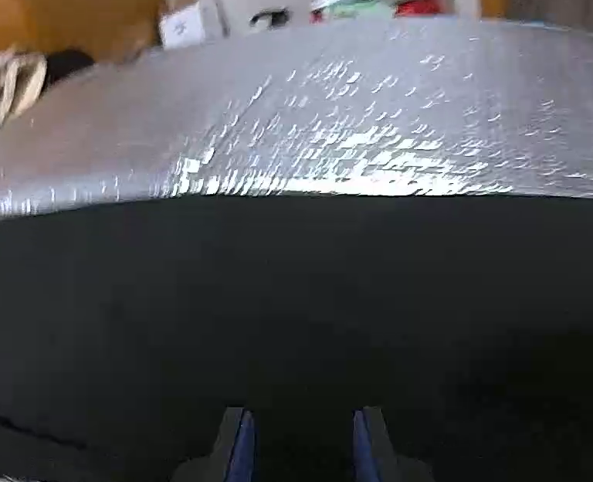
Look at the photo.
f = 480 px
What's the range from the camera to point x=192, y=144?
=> 12.2 in
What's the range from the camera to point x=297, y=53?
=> 15.9 in
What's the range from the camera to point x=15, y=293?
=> 8.7 in
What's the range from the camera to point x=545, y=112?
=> 10.0 in
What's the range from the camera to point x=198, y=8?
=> 50.7 in
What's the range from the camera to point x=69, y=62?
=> 34.1 in
